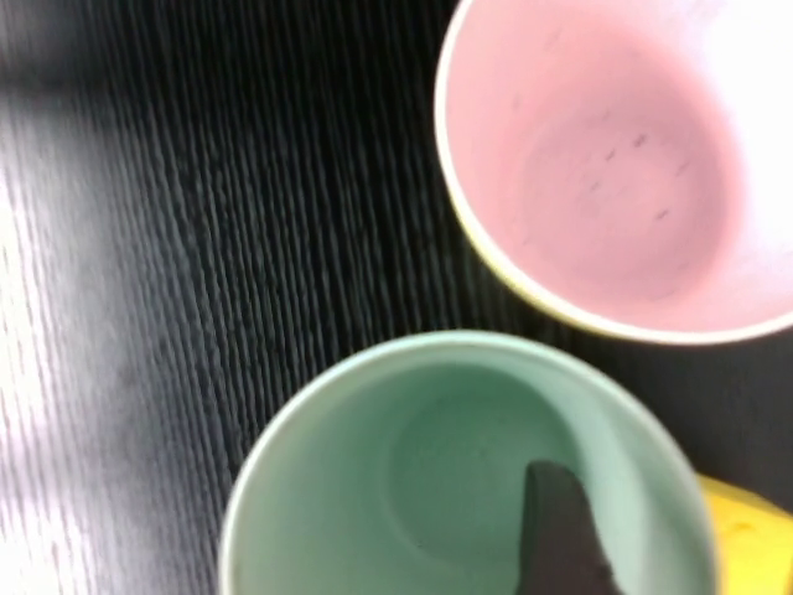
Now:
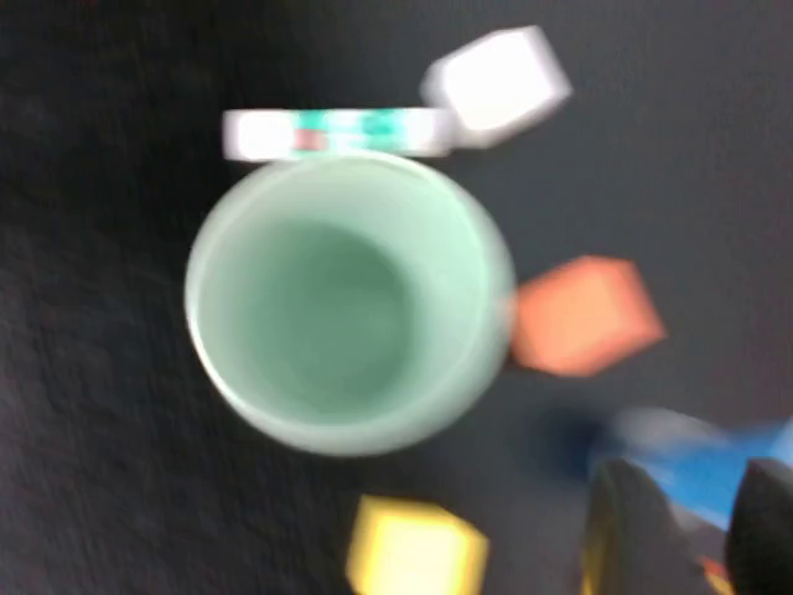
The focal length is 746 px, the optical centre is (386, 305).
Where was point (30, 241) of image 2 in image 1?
[207, 65]
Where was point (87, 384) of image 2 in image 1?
[265, 275]
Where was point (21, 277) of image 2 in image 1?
[193, 116]
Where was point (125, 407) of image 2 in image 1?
[312, 312]
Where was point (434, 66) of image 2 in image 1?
out of view
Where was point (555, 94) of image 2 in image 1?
out of view
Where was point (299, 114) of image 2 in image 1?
out of view
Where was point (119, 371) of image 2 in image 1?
[307, 260]
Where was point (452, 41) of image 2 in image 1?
out of view
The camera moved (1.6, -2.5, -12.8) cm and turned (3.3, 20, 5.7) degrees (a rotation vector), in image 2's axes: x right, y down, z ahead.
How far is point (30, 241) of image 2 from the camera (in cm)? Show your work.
Match in image 1: (207, 65)
Lens distortion: small
Without the rotation = (207, 65) rotated by (-3.3, -20, -5.7) degrees = (-127, 111)
Shift in x = -127 - 30 = -157 px
Pixels from centre = -127 - 386 = -513 px
Depth = (focal length * move right - pixels from centre * move ahead) / shift = (746 * 1.6 - (-513) * (-12.8)) / (-157) = (1193.6 - 6566.4) / (-157) = -5372.8 / (-157) = 34.2 cm
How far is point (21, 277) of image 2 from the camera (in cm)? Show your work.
Match in image 1: (193, 116)
Lens distortion: small
Without the rotation = (193, 116) rotated by (-3.3, -20, -5.7) degrees = (-142, 170)
Shift in x = -142 - 21 = -163 px
Pixels from centre = -142 - 386 = -528 px
Depth = (focal length * move right - pixels from centre * move ahead) / shift = (746 * 1.6 - (-528) * (-12.8)) / (-163) = (1193.6 - 6758.4) / (-163) = -5564.8 / (-163) = 34.1 cm
